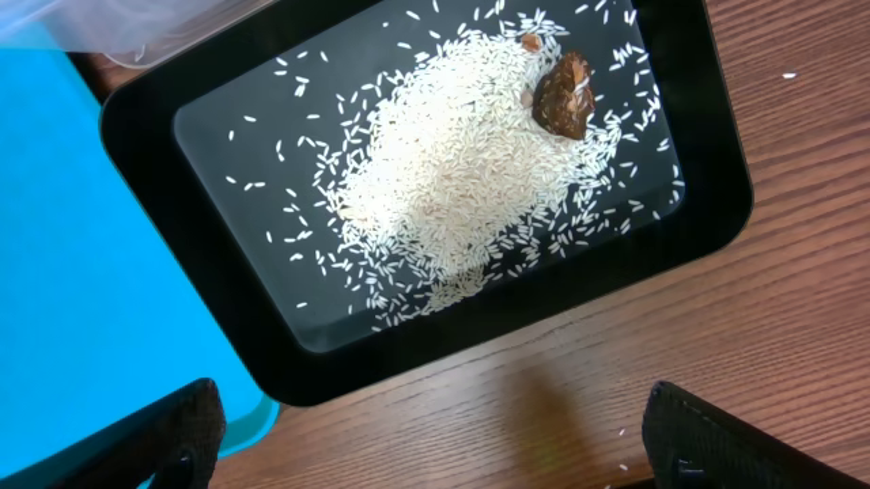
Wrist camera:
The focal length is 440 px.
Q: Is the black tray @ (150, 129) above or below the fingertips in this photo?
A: above
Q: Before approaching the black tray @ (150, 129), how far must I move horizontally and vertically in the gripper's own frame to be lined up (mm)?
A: left 146 mm and up 31 mm
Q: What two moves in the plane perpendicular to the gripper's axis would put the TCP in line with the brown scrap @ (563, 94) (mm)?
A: right 60 mm and up 49 mm
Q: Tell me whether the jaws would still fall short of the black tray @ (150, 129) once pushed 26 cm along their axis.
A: no
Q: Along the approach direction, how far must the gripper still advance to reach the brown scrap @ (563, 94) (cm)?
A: around 14.0 cm
